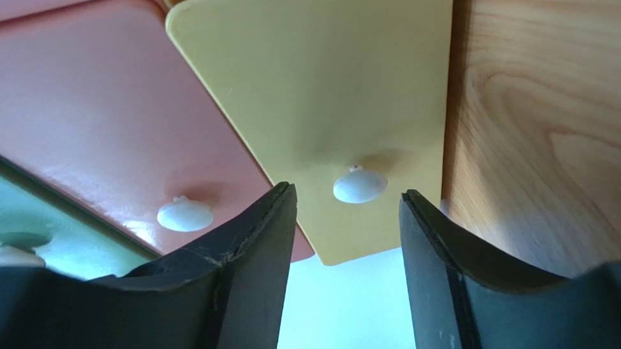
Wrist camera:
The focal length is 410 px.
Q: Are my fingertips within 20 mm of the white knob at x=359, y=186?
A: yes
